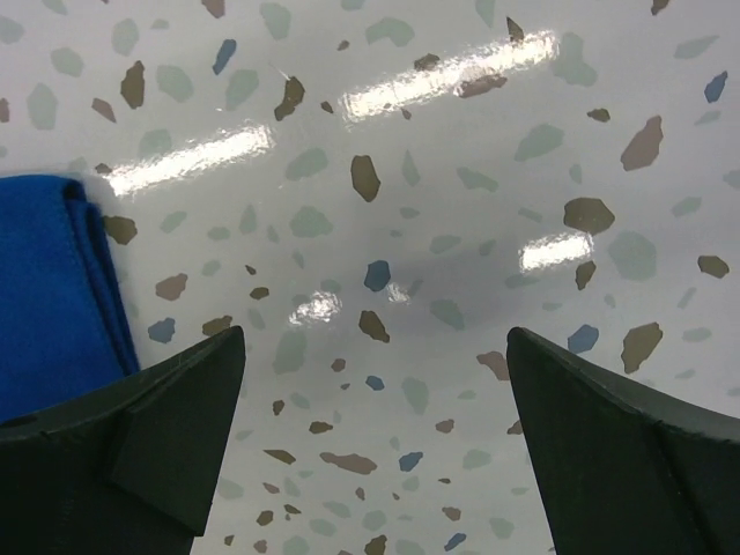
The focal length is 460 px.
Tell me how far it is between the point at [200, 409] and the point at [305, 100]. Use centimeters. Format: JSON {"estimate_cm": 14.1}
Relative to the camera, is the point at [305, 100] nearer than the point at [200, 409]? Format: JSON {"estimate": false}
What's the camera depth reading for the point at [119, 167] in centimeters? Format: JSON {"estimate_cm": 21.8}
